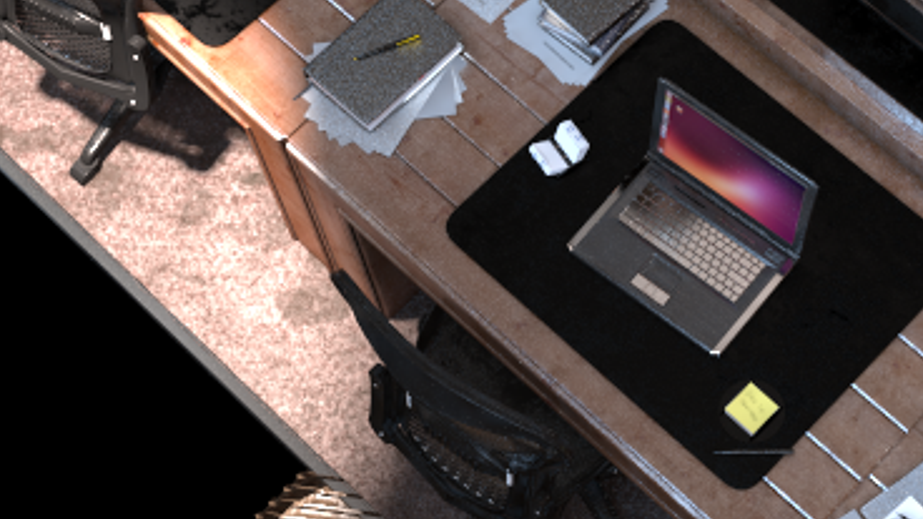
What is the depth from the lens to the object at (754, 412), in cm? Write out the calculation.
Edge pixels: (767, 392), (734, 426)
Real size parallel to the image plane ≈ 9.3 cm
Size in pixels = √((767 - 734)² + (426 - 392)²) = 47 px
Focal length ≈ 2220 px
Depth = focal length × real size / size in pixels = 2220 × 9.3 / 47 = 439.3 cm
